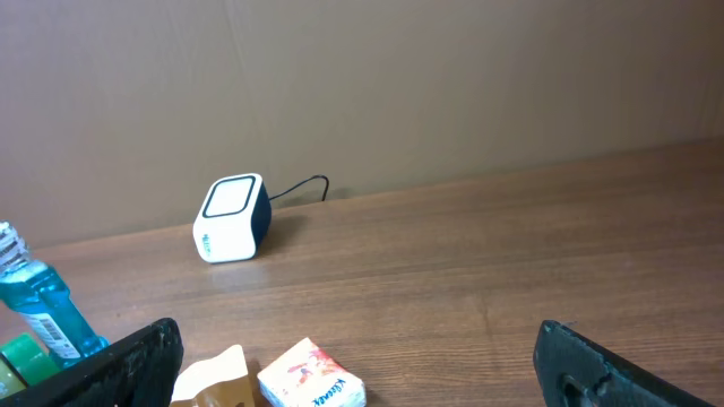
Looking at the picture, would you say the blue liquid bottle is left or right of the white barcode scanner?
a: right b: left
b: left
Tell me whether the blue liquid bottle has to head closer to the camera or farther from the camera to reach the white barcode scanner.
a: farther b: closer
a: farther
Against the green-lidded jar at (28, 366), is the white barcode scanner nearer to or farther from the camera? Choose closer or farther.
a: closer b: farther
b: farther
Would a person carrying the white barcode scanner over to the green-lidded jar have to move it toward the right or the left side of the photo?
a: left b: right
a: left
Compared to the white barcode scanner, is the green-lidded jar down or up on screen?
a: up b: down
b: down
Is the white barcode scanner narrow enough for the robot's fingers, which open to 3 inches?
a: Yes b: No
b: No
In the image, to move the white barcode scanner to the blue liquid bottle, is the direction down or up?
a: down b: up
a: down
